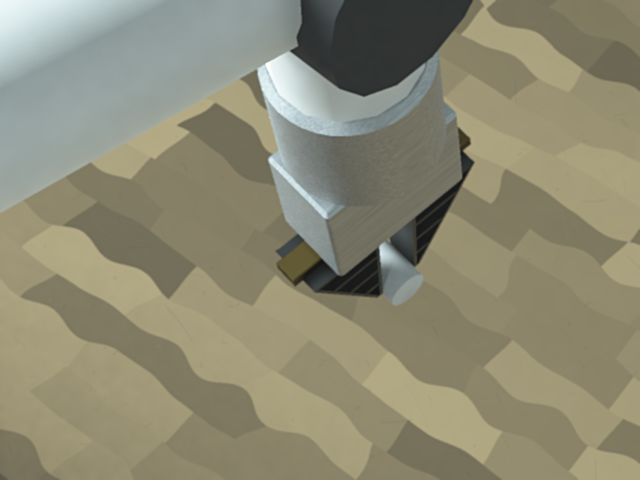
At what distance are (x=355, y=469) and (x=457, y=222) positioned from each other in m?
0.341

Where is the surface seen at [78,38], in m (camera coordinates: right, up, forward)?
(-0.064, 0.053, 0.484)

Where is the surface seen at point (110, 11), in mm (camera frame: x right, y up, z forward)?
(-56, 61, 490)

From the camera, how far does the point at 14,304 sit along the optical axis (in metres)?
2.070

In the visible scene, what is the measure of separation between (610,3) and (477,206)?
1.184 ft

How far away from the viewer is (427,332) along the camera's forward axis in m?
2.028

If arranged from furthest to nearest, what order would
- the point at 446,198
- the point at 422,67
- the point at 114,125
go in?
the point at 446,198 → the point at 422,67 → the point at 114,125

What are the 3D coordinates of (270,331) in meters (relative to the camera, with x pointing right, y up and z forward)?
(-0.055, -0.102, 2.036)

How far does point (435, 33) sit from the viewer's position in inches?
22.24

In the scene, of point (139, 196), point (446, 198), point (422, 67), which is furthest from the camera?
point (139, 196)

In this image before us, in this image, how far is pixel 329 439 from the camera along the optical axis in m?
1.954

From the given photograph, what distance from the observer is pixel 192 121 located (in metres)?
2.215

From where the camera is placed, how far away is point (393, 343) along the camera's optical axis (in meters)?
2.021

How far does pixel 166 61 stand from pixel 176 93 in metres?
0.012

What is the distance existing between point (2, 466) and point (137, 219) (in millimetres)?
345

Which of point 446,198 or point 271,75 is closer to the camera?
point 271,75

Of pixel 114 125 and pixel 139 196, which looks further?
pixel 139 196

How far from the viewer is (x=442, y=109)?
0.644m

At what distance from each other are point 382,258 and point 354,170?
5.54 inches

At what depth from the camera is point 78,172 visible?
85.66 inches

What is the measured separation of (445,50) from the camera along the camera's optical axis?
7.433 ft

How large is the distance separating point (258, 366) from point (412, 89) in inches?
55.72

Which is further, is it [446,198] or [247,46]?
[446,198]
